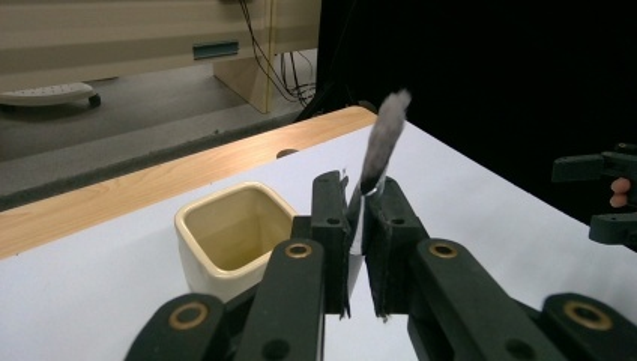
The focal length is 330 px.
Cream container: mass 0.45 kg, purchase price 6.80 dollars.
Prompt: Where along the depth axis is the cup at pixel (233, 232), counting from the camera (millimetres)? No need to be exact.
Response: Around 295 millimeters

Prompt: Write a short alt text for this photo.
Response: A black gripper holds a thin object with a greyish tip above a white-covered table, next to a cream square container.

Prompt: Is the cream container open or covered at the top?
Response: Open at the top

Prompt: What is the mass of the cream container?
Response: The cream container has a mass of 0.45 kg.

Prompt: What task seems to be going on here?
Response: The gripper seems to be moving a thin, grey-tipped object, perhaps to put it in the cream container.

